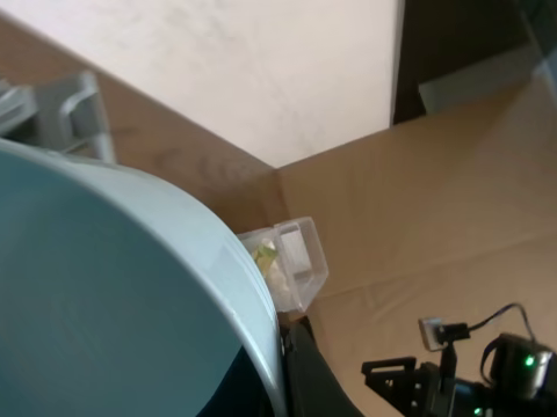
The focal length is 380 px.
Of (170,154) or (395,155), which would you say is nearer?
(170,154)

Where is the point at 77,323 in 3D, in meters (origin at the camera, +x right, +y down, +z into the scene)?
(-0.077, 0.044, 0.142)

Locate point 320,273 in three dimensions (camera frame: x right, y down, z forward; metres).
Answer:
(0.090, 0.140, 0.808)

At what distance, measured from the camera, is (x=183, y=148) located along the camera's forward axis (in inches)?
23.12

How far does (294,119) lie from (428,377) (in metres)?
0.557

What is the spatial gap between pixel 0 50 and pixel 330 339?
3.328ft

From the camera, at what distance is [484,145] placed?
1.051 metres

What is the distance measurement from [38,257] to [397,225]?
1.045m

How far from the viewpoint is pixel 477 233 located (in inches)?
40.60

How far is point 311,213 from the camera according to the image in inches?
45.13

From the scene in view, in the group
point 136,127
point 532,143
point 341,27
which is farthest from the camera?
point 532,143

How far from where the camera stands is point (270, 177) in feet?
3.593

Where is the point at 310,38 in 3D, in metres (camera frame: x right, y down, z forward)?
(0.045, -0.239, 0.529)

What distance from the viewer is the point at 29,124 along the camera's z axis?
9.69 inches

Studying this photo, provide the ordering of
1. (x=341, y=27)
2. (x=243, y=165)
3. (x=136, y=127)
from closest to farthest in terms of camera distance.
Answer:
(x=136, y=127) → (x=341, y=27) → (x=243, y=165)

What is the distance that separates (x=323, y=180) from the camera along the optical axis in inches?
45.27

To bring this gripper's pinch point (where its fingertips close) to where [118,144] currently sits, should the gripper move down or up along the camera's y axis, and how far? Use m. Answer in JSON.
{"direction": "up", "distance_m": 0.107}

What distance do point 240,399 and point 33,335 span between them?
0.119 m

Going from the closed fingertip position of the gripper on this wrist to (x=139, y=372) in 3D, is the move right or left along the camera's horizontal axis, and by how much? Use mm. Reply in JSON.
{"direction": "left", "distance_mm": 52}

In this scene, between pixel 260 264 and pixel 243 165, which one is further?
pixel 243 165

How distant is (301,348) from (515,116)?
3.929 feet

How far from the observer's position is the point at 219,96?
60.5cm

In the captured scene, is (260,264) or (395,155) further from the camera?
(395,155)

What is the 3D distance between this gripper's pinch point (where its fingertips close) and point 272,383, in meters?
0.033

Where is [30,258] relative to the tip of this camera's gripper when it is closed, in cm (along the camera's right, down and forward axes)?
(-8.4, -1.6, 3.4)

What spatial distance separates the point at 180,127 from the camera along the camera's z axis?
59.9cm

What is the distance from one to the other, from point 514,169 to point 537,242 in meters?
0.203
